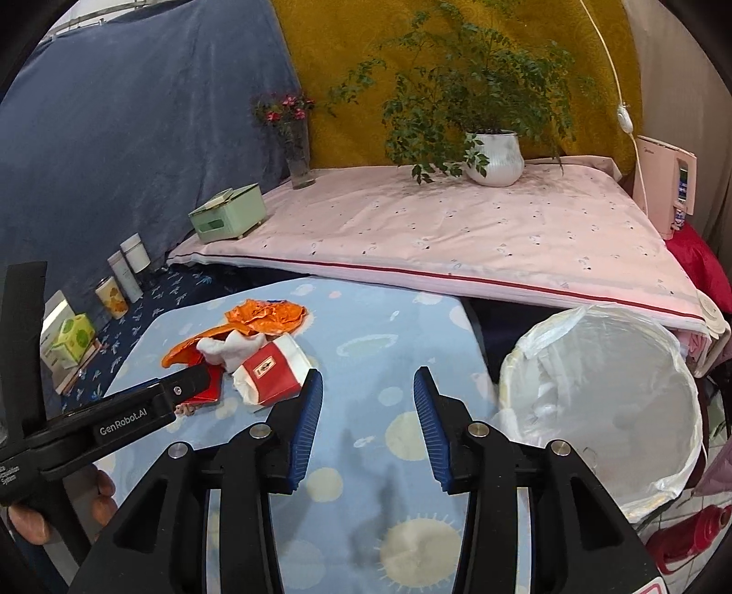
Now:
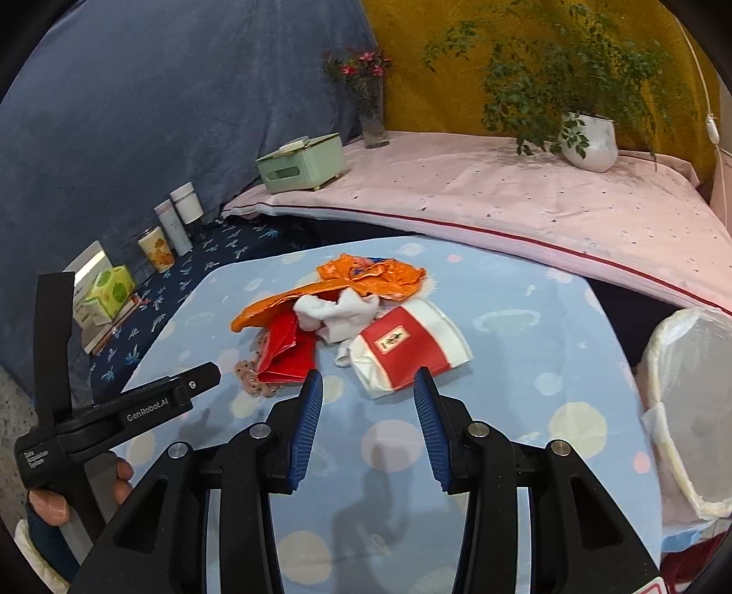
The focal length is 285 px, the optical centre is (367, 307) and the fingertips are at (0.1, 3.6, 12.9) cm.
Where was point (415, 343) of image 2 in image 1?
[279, 369]
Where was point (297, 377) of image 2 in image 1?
[209, 399]
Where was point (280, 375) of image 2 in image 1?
[197, 398]
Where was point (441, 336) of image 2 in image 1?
[294, 363]
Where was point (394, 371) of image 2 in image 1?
[263, 391]
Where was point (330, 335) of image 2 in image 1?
[227, 366]
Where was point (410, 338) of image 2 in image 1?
[275, 366]
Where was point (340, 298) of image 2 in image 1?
[227, 338]
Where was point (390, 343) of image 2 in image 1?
[263, 370]
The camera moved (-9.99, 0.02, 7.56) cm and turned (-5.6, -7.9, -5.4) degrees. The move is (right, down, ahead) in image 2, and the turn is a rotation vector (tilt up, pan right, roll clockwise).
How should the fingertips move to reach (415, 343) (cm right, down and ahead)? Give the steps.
Match in image 1: (279, 369)
Lens distortion: too large to triangulate
Depth ≈ 23.3 cm
Right of the camera = (x − centre x) × depth / focal length = (415 − 367) × 23.3 / 285 = 3.9 cm
Down from the camera = (y − centre y) × depth / focal length = (343 − 307) × 23.3 / 285 = 2.9 cm
Offset = (right, down, depth) − fingertips = (3.9, 2.9, 23.3) − (0.1, 3.6, 12.9) = (3.8, -0.7, 10.4) cm
Between the fingers? no
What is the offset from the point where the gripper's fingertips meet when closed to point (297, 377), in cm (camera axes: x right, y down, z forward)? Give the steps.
Match in image 1: (209, 399)
Lens distortion: too large to triangulate
Depth ≈ 24.7 cm
Right of the camera ≈ -6.3 cm
Down from the camera ≈ 6.3 cm
Offset = (right, down, depth) − fingertips = (-6.3, 6.3, 24.7) − (0.1, 3.6, 12.9) = (-6.4, 2.7, 11.8) cm
Between the fingers? no
